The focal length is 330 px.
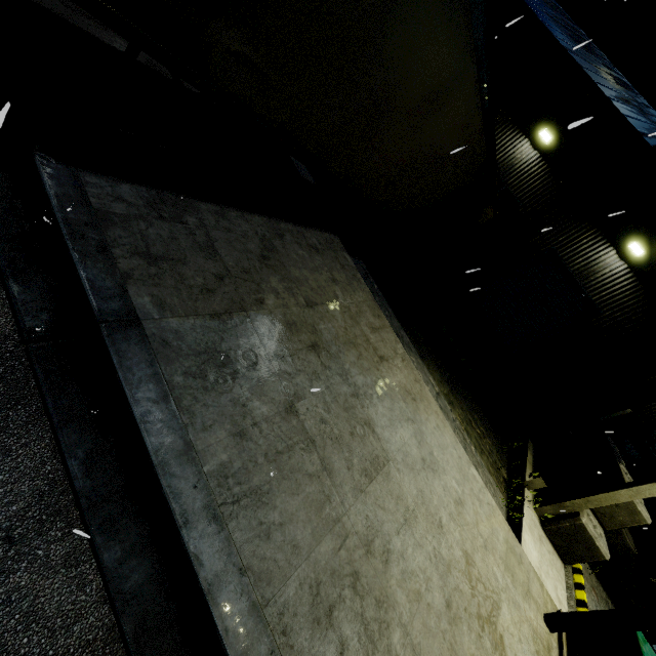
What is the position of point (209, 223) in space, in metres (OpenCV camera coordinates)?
(-1.56, -1.37, 4.32)

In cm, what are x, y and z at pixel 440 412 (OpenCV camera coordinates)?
(223, 168, 651)

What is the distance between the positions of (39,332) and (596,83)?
9914 mm

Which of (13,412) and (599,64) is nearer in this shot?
(13,412)

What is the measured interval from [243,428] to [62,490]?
4.40 feet

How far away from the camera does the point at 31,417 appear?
2.25 meters

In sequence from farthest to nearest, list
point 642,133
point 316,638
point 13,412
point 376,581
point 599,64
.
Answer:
point 599,64, point 642,133, point 376,581, point 316,638, point 13,412

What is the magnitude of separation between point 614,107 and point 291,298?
296 inches

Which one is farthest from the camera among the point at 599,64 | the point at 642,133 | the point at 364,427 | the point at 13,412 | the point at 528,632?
the point at 599,64

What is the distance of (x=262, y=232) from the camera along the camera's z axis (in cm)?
518

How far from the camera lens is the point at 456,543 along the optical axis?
15.2ft

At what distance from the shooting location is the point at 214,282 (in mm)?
3826

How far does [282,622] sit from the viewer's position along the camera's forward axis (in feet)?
8.13

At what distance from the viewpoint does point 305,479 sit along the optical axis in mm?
3318

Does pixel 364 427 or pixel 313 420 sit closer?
pixel 313 420

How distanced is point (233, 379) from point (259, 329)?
0.84 meters

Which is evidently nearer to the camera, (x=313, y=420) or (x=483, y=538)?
(x=313, y=420)

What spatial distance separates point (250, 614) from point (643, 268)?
577 inches

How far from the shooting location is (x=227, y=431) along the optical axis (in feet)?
9.72

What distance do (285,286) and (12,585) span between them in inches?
150

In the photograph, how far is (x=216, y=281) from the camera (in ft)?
12.7

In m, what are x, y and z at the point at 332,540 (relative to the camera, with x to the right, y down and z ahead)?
(0.04, 2.06, 3.17)

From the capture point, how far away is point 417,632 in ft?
10.9
